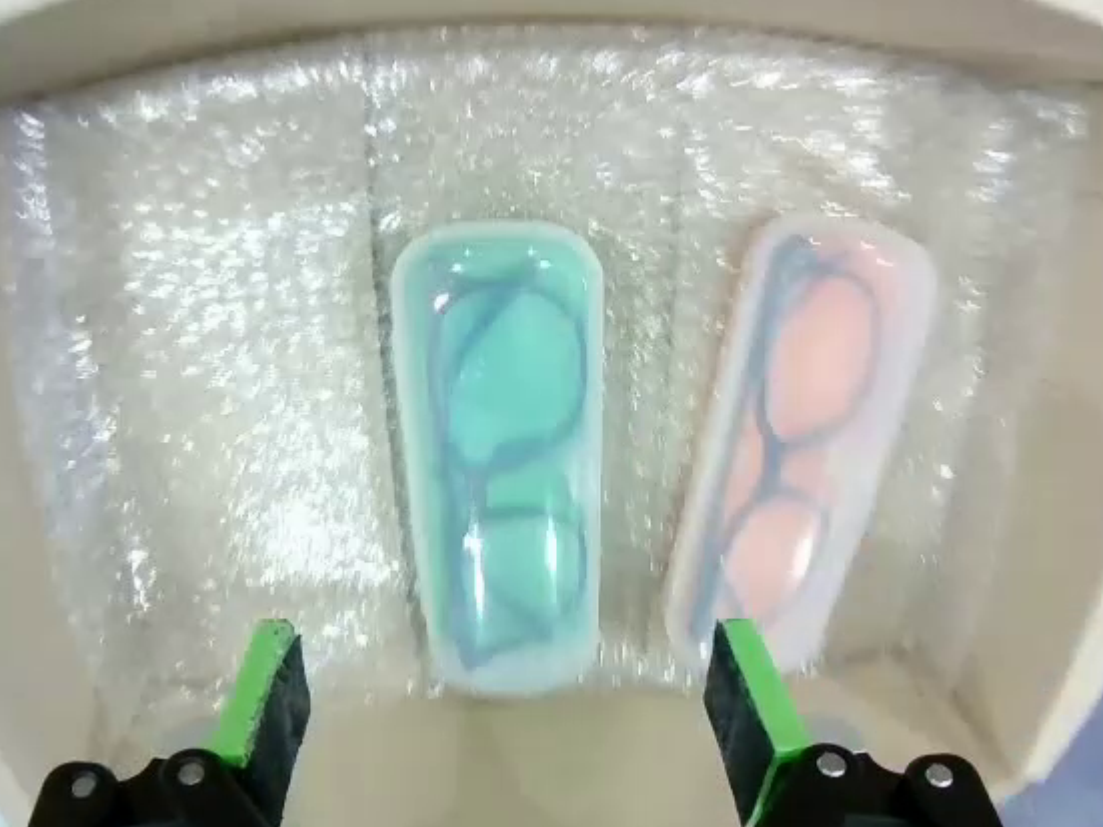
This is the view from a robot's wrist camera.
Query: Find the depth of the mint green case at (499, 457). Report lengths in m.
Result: ~0.220 meters
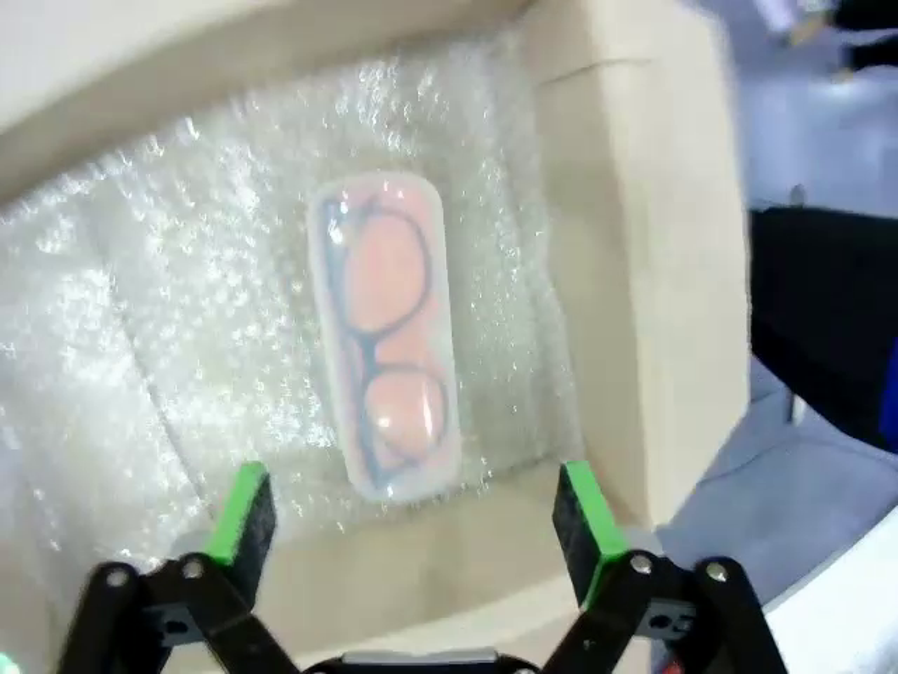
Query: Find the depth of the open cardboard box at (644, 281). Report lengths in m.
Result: ~0.183 meters
